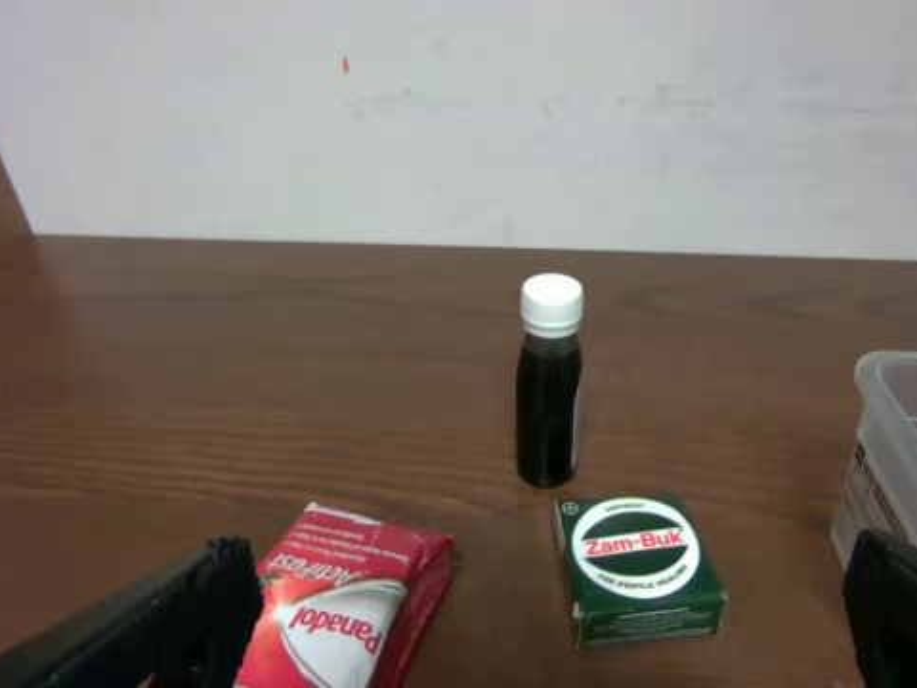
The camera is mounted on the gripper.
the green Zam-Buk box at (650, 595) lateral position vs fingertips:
0.048 meters right
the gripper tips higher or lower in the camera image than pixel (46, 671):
higher
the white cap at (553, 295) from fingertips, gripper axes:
0.008 meters right, 0.034 meters down, 0.200 meters forward
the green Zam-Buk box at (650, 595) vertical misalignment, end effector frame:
0.134 meters down
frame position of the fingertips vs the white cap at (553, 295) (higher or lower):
lower
